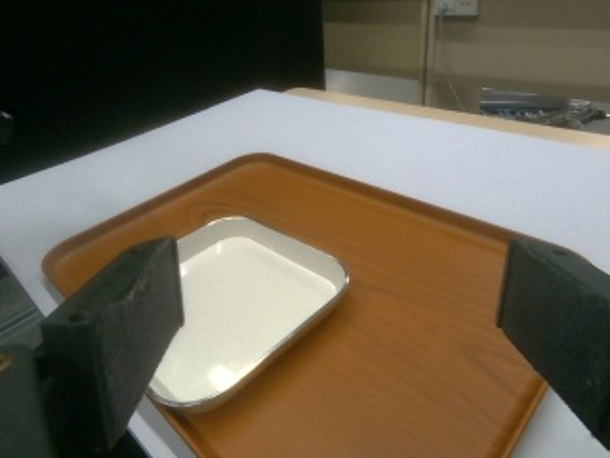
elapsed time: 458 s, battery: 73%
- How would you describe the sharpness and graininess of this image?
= Slightly soft and grainy
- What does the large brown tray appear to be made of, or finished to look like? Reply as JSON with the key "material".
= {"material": "wood or wood-effect"}
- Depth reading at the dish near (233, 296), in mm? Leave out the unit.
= 307
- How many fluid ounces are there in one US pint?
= 16 fluid ounces
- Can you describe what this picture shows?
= A shallow white dish with a shiny rim sits on a brown wood-look tray on a white table, with two dark gripper fingers in the foreground.
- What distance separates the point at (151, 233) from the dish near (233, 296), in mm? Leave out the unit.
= 133
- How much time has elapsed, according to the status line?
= The elapsed time is 458 s.
